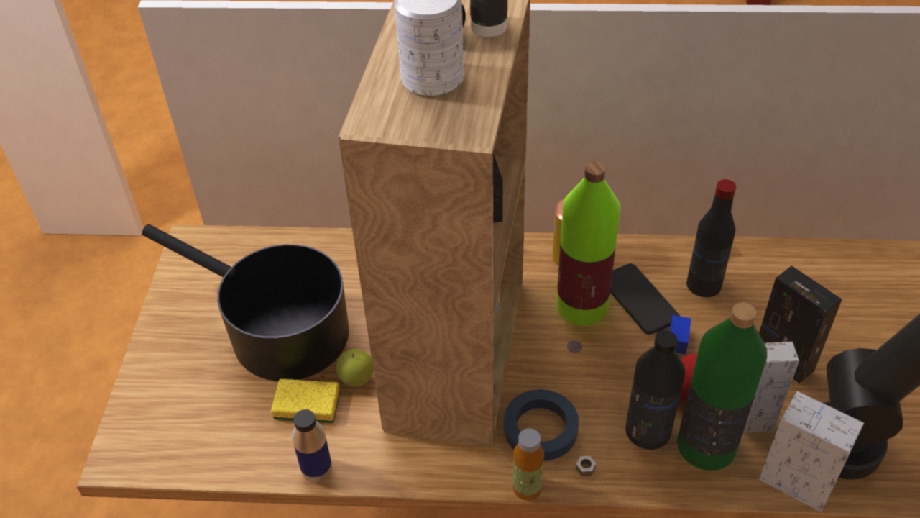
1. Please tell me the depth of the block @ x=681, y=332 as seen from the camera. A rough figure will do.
~5 feet
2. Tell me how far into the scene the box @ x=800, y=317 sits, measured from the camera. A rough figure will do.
~5 feet
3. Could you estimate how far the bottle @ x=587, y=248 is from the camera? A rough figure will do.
~5 feet
